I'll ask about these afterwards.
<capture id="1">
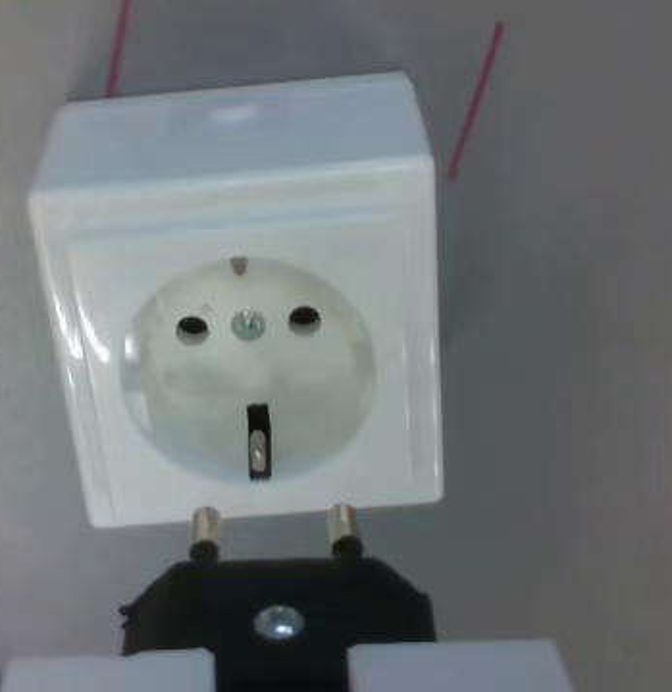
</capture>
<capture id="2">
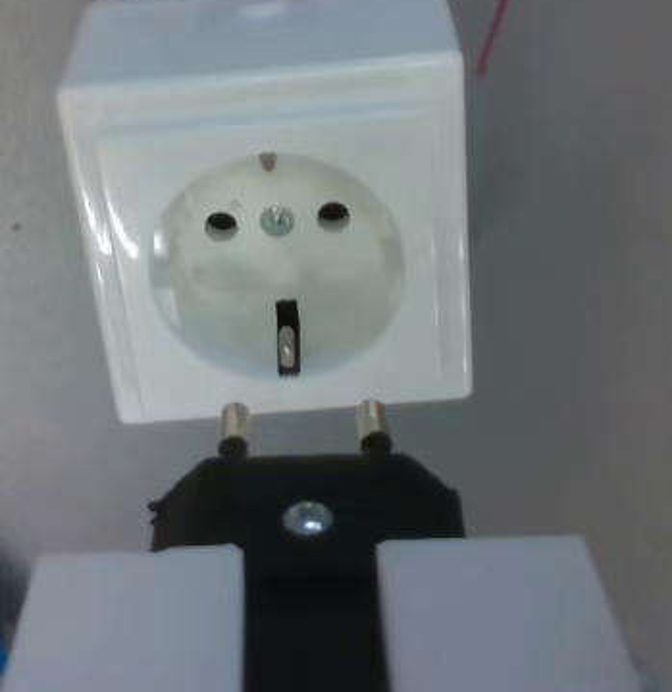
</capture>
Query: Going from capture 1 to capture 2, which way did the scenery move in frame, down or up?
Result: up
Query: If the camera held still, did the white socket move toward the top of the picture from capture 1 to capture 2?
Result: yes
